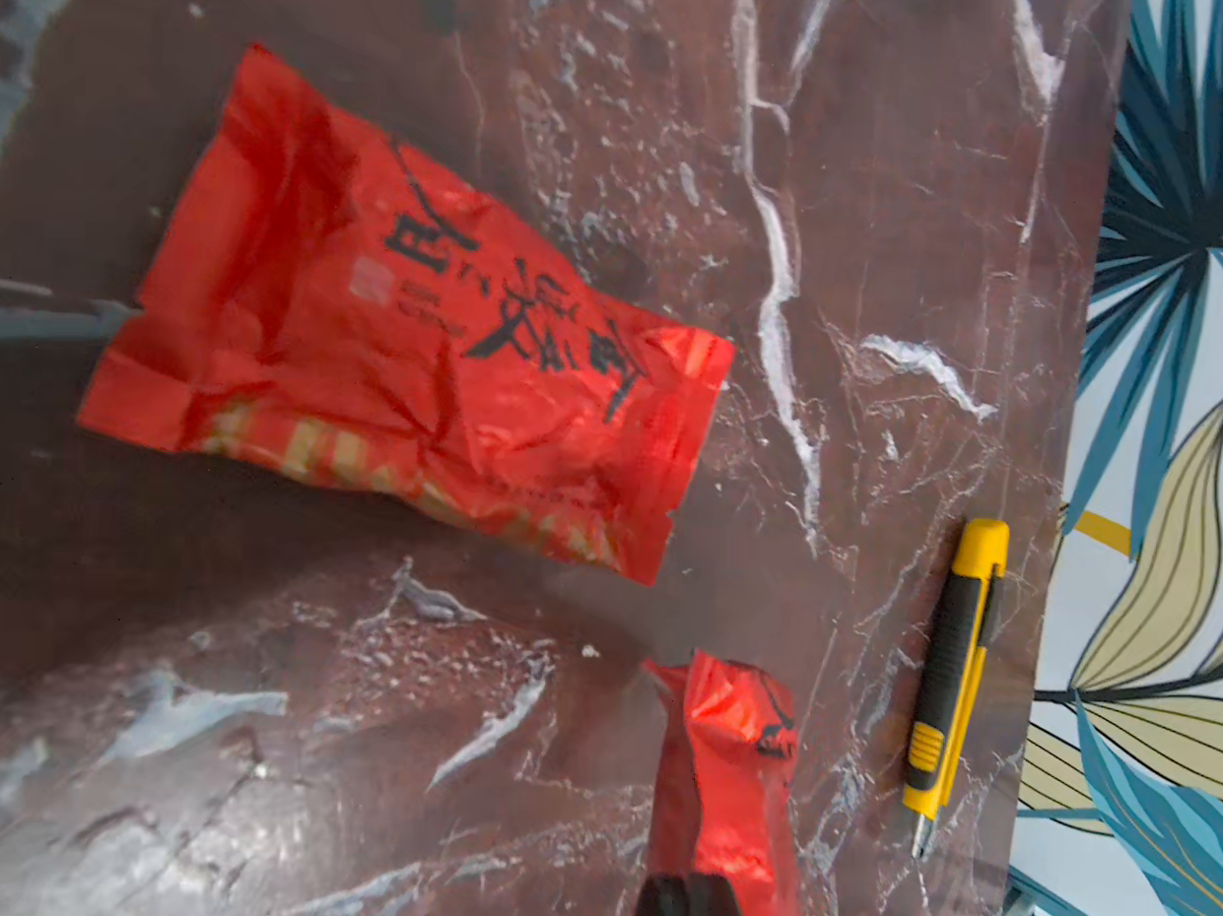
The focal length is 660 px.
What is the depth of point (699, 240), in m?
0.177
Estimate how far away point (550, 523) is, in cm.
12.4
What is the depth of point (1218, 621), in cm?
42.6
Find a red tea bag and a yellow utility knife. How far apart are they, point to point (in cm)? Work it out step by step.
Red tea bag: pixel (372, 338), depth: about 10.0 cm
Yellow utility knife: pixel (970, 596), depth: about 31.0 cm
Offset in the image plane: about 19.1 cm
Depth offset = 31.0 - 10.0 = 21.0 cm
Straight-line distance = sqrt(offset in the image plane^2 + depth offset^2) = sqrt(19.1^2 + 21.0^2) = 28.4 cm
